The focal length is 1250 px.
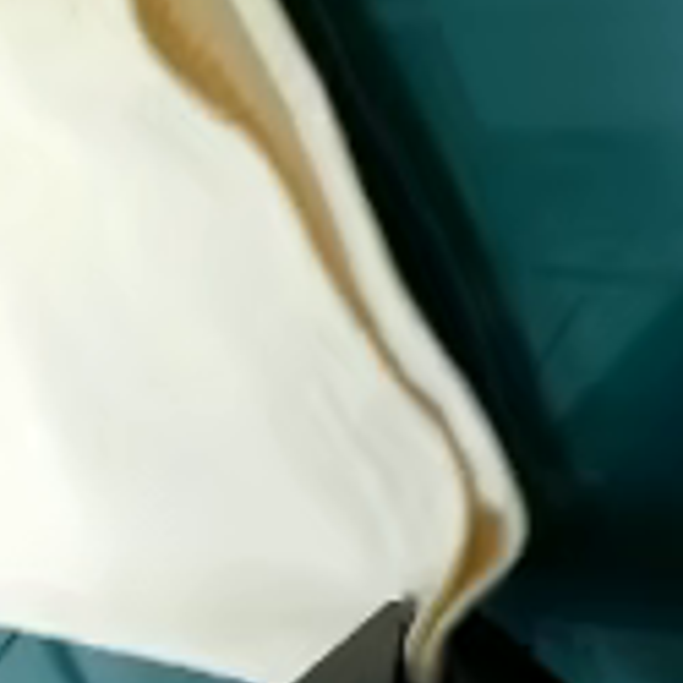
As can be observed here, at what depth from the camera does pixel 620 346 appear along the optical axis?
0.15 meters

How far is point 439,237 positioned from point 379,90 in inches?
0.79

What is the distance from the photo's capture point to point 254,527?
20.0 centimetres

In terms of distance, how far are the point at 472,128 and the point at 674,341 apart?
0.115 ft

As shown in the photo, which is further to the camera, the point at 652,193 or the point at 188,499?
the point at 188,499

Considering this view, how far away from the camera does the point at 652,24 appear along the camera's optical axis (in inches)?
5.26

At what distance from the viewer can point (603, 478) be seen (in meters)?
0.16

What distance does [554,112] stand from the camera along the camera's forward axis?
0.477 ft

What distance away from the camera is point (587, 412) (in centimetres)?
16.0

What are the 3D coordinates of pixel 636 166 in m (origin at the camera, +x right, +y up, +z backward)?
(0.033, 0.020, -0.142)

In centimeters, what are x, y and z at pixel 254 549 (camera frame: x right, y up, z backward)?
(-1.4, -3.4, -20.3)

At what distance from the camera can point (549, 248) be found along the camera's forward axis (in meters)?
0.15

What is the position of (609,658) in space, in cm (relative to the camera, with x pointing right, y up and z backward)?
(3.8, -4.5, -17.4)

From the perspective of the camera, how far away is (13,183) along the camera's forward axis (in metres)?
0.20

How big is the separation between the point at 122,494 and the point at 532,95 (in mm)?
104

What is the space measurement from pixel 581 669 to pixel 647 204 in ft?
0.24

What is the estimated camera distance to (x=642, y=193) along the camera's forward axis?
143 millimetres

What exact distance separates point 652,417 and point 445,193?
1.51 inches
